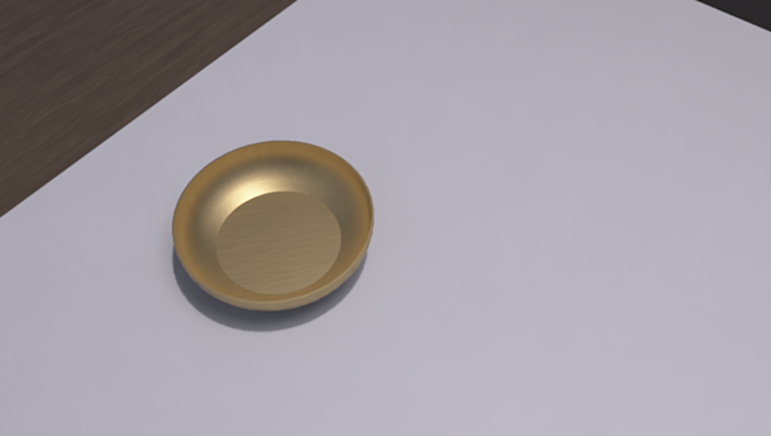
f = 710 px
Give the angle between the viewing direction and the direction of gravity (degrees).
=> 36
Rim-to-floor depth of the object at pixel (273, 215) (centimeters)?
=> 2.9
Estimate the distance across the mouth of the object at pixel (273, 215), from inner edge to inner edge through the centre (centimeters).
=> 12.8
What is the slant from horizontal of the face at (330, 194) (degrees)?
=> 31
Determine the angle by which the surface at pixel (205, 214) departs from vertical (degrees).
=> 52
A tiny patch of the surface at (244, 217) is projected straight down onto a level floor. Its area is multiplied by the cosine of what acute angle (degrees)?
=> 0
